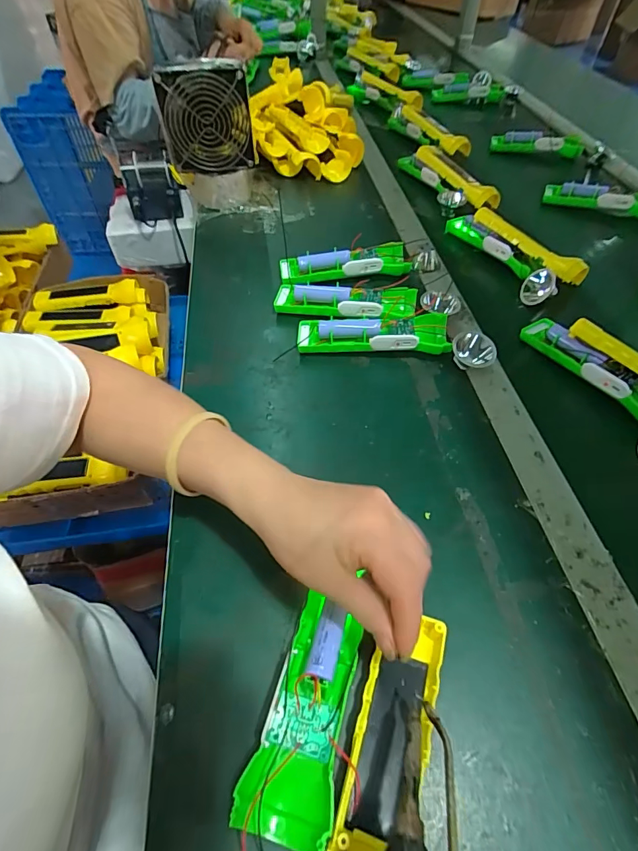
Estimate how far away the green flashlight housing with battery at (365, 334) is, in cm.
46.1
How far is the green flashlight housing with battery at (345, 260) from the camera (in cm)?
54.0
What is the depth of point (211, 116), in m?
0.569
